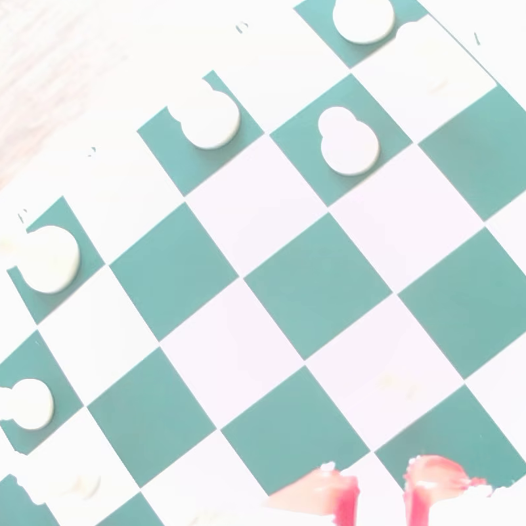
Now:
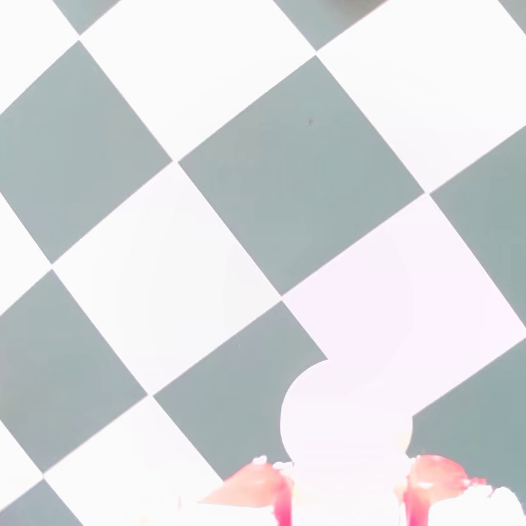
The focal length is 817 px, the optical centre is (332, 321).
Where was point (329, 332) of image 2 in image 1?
[337, 385]
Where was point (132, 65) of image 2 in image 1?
[216, 218]
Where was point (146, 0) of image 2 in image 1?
[224, 177]
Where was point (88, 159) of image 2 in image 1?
[187, 276]
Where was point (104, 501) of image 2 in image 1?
[182, 506]
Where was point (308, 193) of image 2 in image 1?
[323, 296]
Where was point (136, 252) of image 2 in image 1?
[215, 335]
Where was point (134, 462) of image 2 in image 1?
[206, 477]
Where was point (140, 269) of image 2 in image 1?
[217, 346]
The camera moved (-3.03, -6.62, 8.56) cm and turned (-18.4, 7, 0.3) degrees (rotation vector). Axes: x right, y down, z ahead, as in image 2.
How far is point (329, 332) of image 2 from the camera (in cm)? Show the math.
Match in image 1: (337, 385)
Lens distortion: small
Corrected for the turn = (337, 385) rotated by (18.4, -7, -0.3) degrees = (234, 118)
Shift in y = 118 - 332 = -214 px
Pixels from centre = 118 - 321 = -203 px
Depth = (focal length * move down - pixels from centre * move ahead) / shift = (817 * (-6.62) - (-203) * 8.56) / (-214) = (-5408.54 - (-1737.68)) / (-214) = -3670.86 / (-214) = 17.2 cm
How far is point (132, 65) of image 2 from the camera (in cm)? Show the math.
Match in image 1: (216, 218)
Lens distortion: too large to triangulate
Depth ~ 16.1 cm
